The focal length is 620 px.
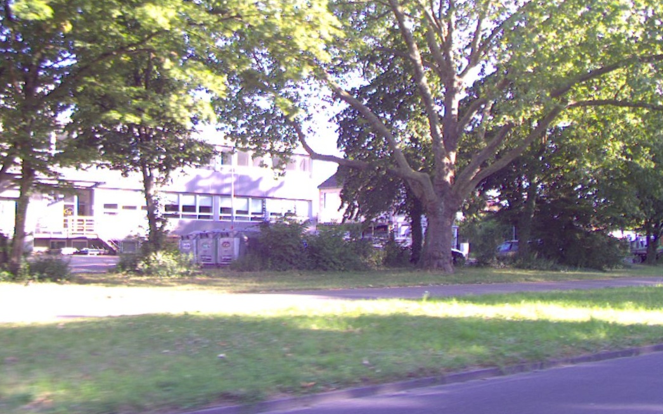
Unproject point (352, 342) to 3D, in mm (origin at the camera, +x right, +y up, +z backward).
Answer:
(243, -1632, -7873)

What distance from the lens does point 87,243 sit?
121 ft

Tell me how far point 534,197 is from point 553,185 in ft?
7.83

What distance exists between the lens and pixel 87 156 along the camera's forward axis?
16.1 meters

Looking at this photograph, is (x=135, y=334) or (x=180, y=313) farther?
(x=180, y=313)

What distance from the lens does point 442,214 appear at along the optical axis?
24.0 meters

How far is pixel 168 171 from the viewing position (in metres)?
22.0

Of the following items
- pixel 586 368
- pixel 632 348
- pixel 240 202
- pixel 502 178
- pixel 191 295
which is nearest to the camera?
pixel 586 368

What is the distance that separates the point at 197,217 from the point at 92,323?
34.5m

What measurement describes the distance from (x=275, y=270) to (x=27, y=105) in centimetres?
953

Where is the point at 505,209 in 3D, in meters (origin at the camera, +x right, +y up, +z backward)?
(8.33, -0.13, -31.87)

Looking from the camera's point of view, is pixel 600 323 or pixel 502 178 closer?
pixel 600 323

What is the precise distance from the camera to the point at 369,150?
1014 inches

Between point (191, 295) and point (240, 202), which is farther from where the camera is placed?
point (240, 202)

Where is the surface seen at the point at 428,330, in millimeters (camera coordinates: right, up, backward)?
(1309, -1645, -8807)

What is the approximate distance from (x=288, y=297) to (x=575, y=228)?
72.8 ft

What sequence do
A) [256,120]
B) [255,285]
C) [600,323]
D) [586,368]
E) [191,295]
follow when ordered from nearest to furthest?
[586,368] → [600,323] → [191,295] → [255,285] → [256,120]

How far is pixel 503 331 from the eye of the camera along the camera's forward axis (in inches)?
369

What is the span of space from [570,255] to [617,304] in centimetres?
1960

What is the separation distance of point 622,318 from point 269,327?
20.8 ft

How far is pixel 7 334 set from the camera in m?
6.90

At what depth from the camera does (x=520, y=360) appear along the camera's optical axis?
7905mm

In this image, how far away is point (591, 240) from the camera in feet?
103
